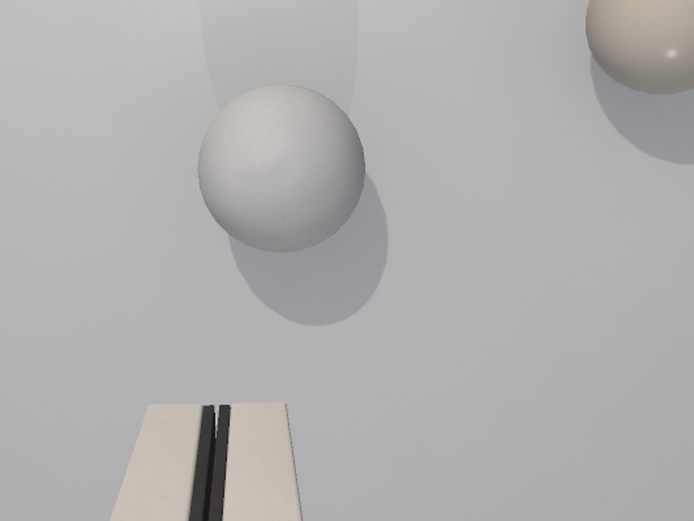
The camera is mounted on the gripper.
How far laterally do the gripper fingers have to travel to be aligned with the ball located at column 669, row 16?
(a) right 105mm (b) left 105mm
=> a
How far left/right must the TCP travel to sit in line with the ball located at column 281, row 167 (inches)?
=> right 0.5in
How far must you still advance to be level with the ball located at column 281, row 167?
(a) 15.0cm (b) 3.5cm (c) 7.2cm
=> c
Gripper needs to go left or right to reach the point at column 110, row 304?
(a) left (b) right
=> a
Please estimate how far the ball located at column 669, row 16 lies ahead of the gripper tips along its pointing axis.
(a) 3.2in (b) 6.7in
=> a
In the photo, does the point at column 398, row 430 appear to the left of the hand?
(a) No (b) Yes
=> a
